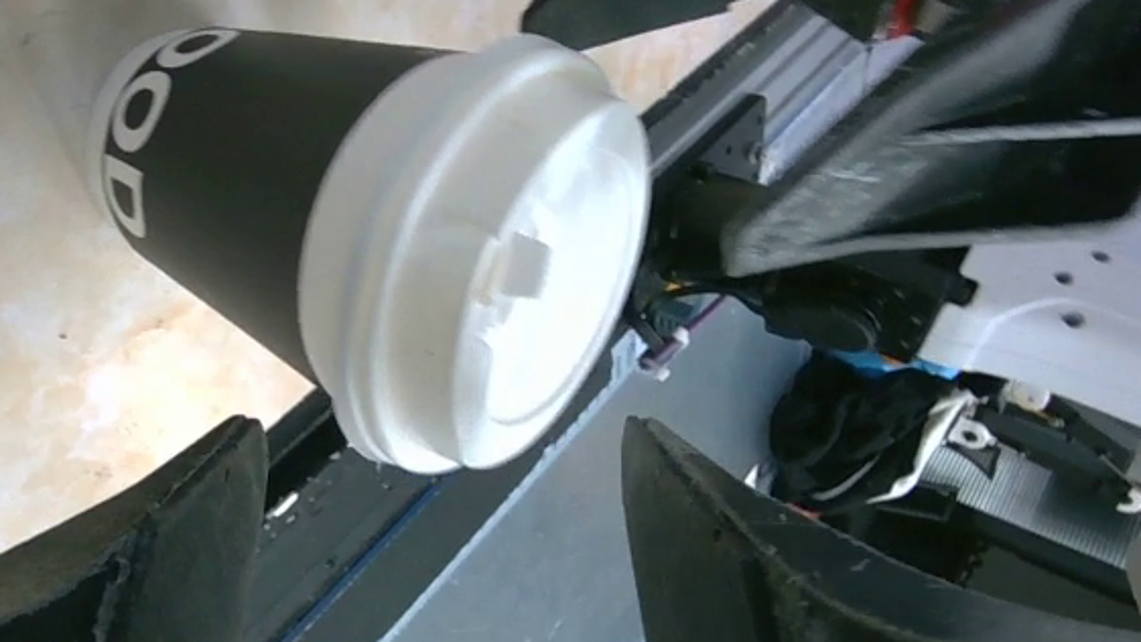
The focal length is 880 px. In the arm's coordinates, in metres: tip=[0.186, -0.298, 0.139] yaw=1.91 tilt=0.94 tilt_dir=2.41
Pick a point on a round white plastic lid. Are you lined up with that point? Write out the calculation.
Round white plastic lid: at (478, 222)
Where the gripper would land, going straight down: (397, 416)
Gap right in the image ≈ 0.011 m
Gap up in the image ≈ 0.034 m
Image right, in the arm's axes = (cos(yaw), sin(yaw)) = (cos(1.91), sin(1.91)) = (-0.333, 0.943)
Image up, in the arm's axes = (-sin(yaw), cos(yaw)) = (-0.943, -0.333)
Move = gap right × image right + gap up × image up = 0.011 × (-0.333, 0.943) + 0.034 × (-0.943, -0.333) = (-0.036, -0.001) m
Goal = tip + move = (0.186, -0.298) + (-0.036, -0.001) = (0.150, -0.299) m
Length of the move = √((-0.036)² + (-0.001)²) = 0.036 m
Lined up (within 0.02 m)? 0.036 ≥ 0.02, so no
